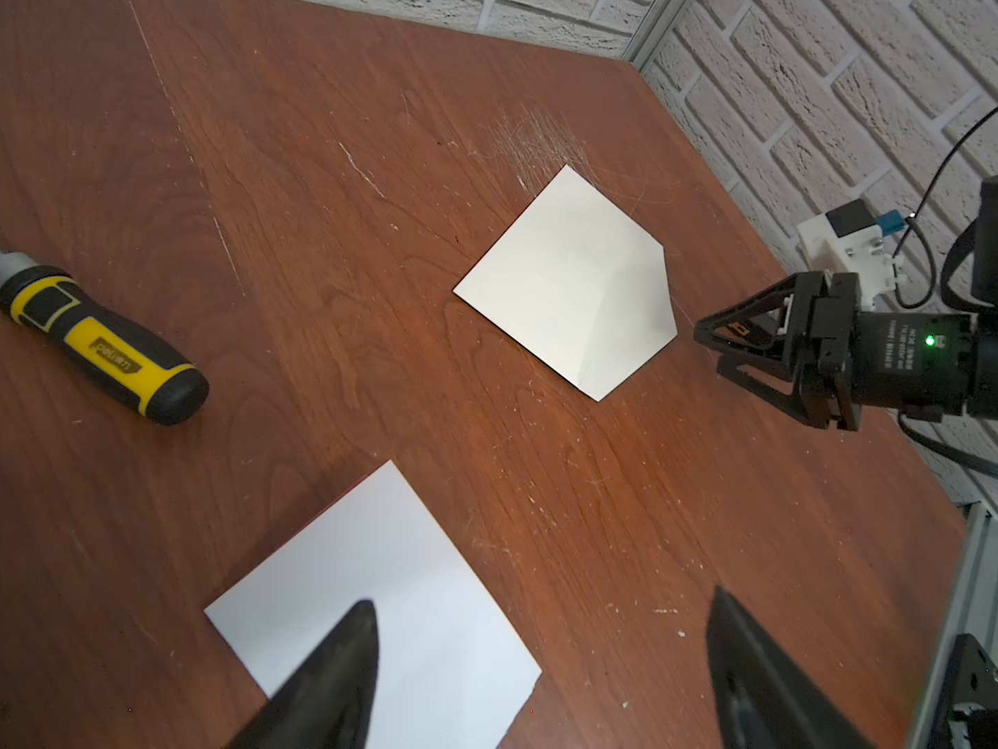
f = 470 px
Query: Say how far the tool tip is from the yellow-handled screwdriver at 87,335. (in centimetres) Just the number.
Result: 22.1
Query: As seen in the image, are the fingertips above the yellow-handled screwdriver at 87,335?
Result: no
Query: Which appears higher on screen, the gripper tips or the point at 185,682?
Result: the gripper tips
